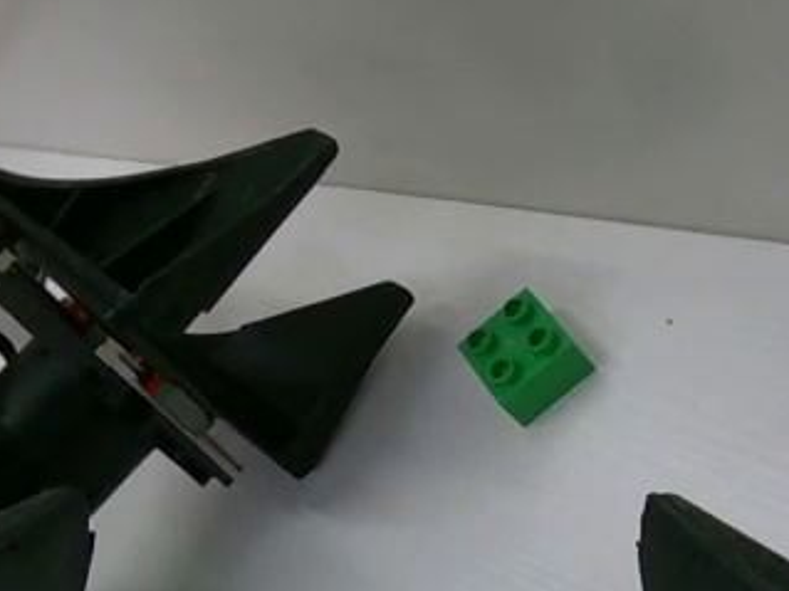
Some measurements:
Input: What's the actual width across the green lego?
Output: 0.030 m
Input: How far back from the lens is the green lego?
Output: 0.318 m
